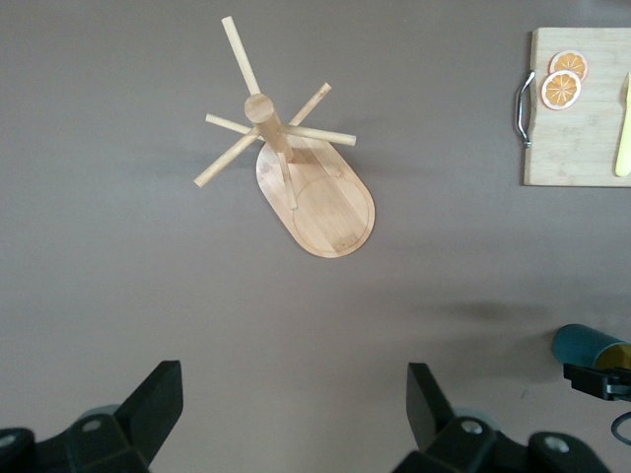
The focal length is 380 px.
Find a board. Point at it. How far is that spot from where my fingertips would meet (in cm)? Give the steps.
Where the fingertips would meet: at (294, 385), depth ≈ 16.4 cm
Board: at (573, 152), depth ≈ 59.4 cm
Ahead = object depth − fingertip depth = 59.4 − 16.4 = 43.0 cm
Right of the fingertips ≈ 41.0 cm
Down from the fingertips ≈ -20.1 cm
Straight-line distance = √(ahead² + right² + down²) = √(43.0² + 41.0² + (-20.1)²) = 62.7 cm
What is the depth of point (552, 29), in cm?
57.8
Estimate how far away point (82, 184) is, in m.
0.607
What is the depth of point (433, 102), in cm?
60.1
